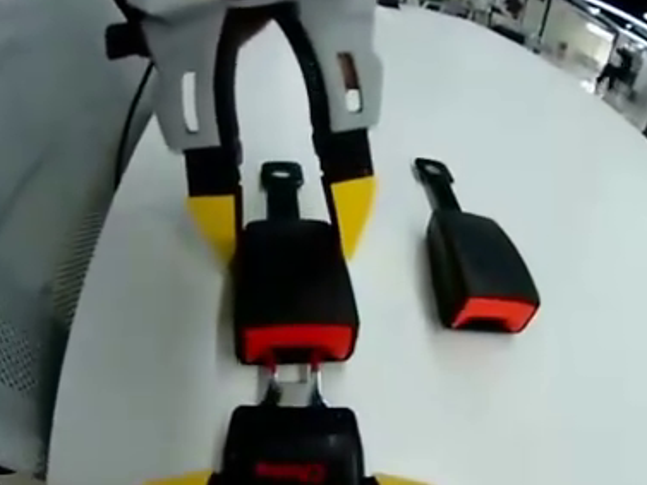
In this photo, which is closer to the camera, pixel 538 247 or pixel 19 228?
pixel 19 228

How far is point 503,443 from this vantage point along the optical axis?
13.5 cm

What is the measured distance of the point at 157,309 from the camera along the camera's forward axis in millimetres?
165

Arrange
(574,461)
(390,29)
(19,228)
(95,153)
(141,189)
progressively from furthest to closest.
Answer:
(390,29), (95,153), (141,189), (19,228), (574,461)

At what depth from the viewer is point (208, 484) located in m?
0.081

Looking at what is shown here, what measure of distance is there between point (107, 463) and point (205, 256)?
4.70 inches

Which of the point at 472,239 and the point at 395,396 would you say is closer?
the point at 395,396

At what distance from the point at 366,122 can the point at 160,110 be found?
85 mm

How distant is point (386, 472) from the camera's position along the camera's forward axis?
0.123 meters

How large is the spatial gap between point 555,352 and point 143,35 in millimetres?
254

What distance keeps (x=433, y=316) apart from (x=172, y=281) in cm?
13.8

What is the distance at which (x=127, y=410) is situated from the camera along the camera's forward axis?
0.127m

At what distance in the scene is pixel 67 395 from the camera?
0.126 metres

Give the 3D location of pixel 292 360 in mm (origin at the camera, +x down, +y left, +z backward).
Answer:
(48, 12, -143)

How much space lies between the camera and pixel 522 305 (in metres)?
0.159

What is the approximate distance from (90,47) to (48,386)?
0.317m

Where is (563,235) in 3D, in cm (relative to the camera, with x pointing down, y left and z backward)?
(-1.7, -19.9, -25.5)

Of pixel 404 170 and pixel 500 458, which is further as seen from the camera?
pixel 404 170

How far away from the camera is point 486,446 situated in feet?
0.439

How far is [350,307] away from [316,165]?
150mm

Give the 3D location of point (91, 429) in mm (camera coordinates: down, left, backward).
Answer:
(77, 99, -117)

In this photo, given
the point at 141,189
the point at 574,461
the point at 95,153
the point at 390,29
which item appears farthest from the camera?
the point at 390,29

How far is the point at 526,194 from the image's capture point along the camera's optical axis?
0.286 metres
